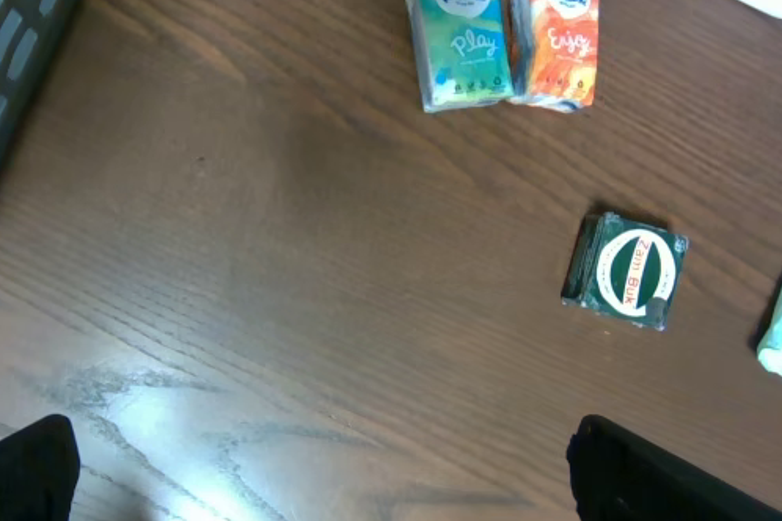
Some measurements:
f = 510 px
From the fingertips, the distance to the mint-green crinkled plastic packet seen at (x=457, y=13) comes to 28.6 cm.
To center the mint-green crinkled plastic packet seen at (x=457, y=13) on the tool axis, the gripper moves 8.2 cm right and 7.5 cm up.
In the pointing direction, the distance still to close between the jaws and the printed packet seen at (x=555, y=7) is 26.9 cm.
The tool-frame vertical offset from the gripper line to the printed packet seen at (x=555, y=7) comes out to 7.9 cm up.
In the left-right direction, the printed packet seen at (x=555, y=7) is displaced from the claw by 14.1 cm right.
